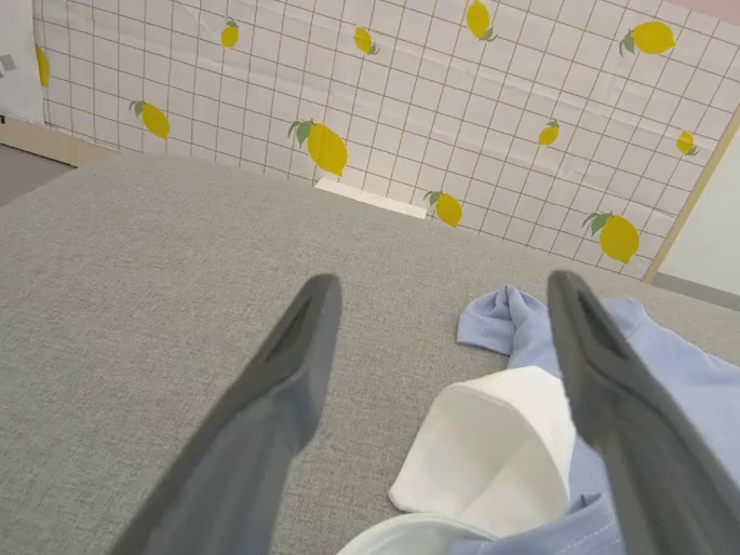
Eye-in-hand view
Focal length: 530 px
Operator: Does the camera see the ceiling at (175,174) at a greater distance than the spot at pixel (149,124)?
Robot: not in the image
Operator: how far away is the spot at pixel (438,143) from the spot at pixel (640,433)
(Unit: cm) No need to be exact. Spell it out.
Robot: ninety-five centimetres
